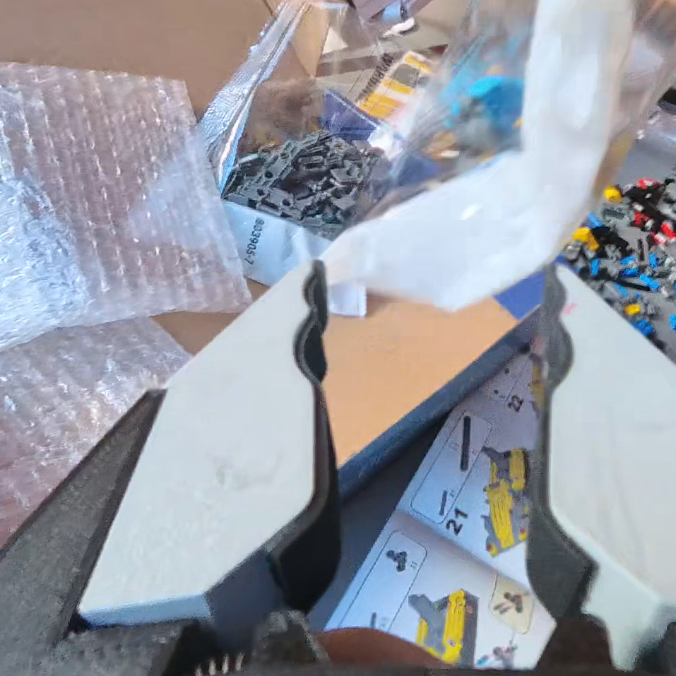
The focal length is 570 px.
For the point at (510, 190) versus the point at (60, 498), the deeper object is the point at (510, 190).
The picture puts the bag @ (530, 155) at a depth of 140 mm.
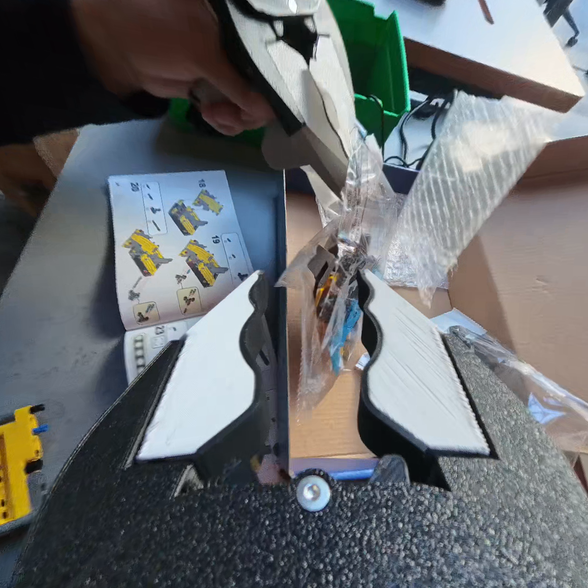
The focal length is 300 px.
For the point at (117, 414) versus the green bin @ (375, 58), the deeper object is the green bin @ (375, 58).
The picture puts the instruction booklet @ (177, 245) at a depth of 325 mm.
